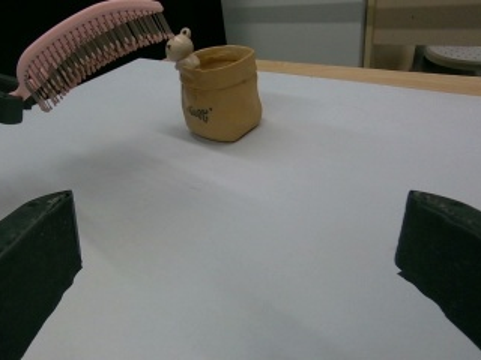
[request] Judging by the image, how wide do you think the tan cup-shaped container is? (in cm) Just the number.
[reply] 7.4
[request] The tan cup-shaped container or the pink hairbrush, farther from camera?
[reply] tan cup-shaped container
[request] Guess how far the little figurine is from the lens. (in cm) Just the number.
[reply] 30.5
